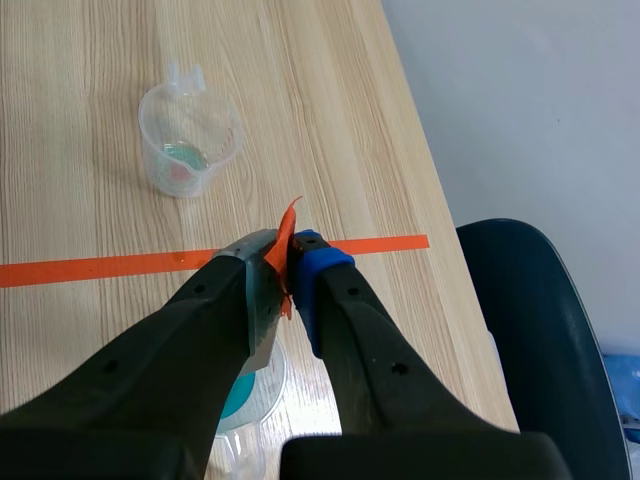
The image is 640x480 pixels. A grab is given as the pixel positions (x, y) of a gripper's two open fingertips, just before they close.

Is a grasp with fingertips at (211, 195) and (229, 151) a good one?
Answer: No

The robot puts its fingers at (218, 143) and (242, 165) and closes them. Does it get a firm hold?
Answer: Yes

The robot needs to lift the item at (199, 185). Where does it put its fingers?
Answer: [[220, 135], [248, 152]]

